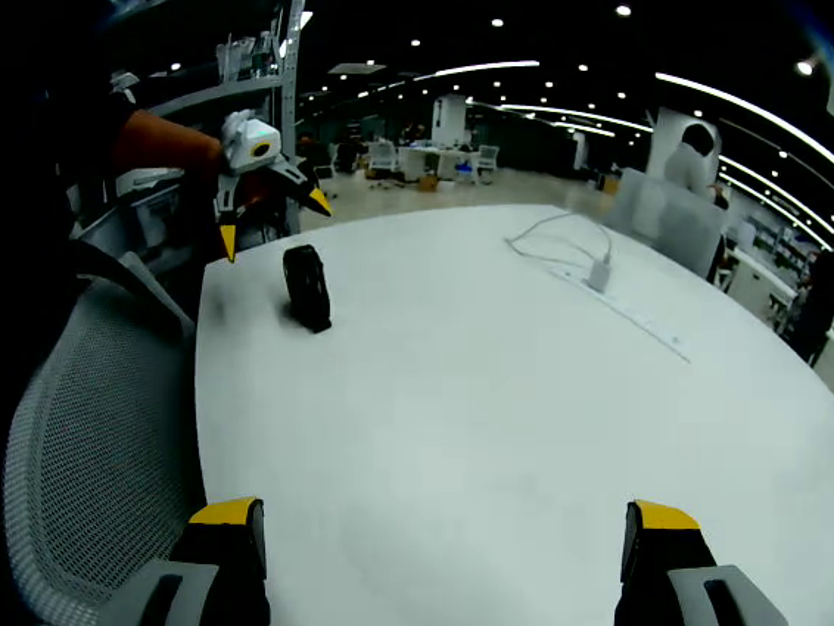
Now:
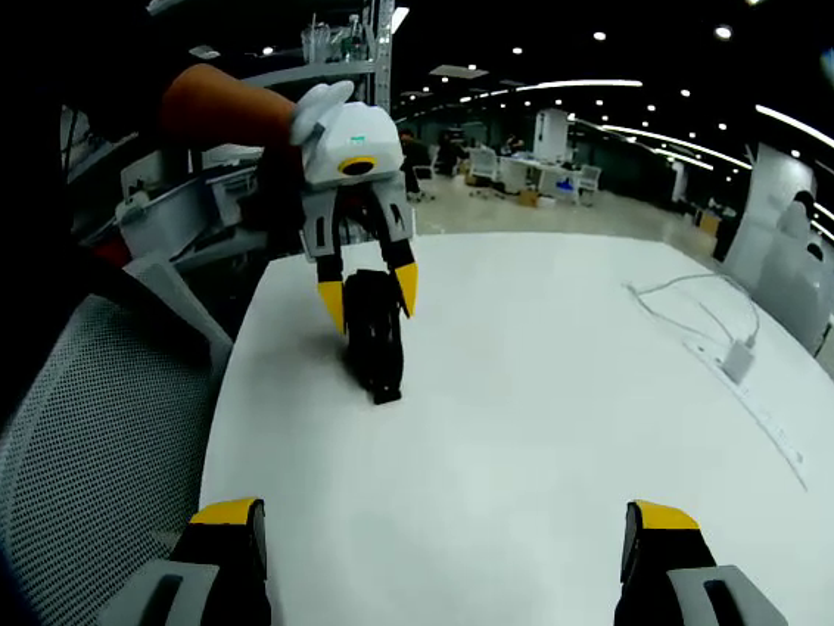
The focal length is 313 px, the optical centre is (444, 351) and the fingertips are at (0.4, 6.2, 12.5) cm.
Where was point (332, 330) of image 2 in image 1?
[272, 310]
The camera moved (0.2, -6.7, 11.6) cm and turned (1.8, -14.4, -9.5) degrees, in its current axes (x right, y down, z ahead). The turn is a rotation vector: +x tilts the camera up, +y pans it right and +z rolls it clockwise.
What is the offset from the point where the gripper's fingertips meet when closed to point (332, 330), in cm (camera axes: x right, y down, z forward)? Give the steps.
In image 1: (272, 310)
Lens distortion: too large to triangulate
Depth: about 33.4 cm
Right of the camera: about -12.5 cm
Down from the camera: about -2.4 cm
Offset = (right, down, depth) - fingertips = (-12.5, -2.4, 33.4) - (0.4, 6.2, 12.5) = (-12.9, -8.6, 20.9) cm
Between the fingers? no
